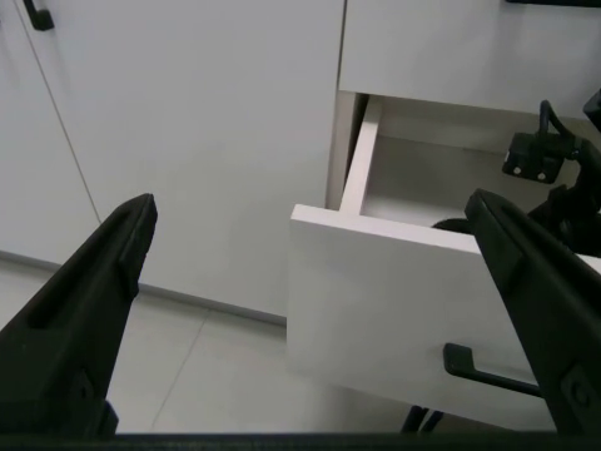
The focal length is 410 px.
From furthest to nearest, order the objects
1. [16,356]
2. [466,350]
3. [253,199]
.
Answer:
[253,199] > [466,350] > [16,356]

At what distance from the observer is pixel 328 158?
48.7 cm

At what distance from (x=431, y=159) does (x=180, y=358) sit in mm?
544

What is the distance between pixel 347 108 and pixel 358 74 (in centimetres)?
4.1

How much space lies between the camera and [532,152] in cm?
34.4

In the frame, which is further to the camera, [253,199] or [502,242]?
[253,199]

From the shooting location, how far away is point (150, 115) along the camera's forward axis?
50.5 cm

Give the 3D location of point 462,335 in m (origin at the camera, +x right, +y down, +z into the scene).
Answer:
(0.128, 0.087, 0.323)

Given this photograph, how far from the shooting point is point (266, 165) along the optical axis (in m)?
0.514

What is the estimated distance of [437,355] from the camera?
345 mm

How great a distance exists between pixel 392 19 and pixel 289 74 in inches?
4.52

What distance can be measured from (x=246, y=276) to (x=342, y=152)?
0.892ft

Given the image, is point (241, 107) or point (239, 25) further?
point (241, 107)

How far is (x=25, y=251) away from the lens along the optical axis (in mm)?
755

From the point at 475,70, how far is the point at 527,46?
0.151 feet

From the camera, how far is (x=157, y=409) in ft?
2.151

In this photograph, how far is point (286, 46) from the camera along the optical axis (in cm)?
41.9

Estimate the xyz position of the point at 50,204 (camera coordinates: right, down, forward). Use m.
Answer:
(-0.414, -0.034, 0.654)

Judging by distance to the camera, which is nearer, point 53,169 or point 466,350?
point 466,350

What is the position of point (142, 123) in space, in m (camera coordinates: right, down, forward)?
(-0.204, -0.131, 0.515)

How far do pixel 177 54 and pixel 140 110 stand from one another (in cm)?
9.7

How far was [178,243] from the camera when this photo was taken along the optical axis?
64.0 centimetres

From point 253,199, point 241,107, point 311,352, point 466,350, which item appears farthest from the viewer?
point 253,199
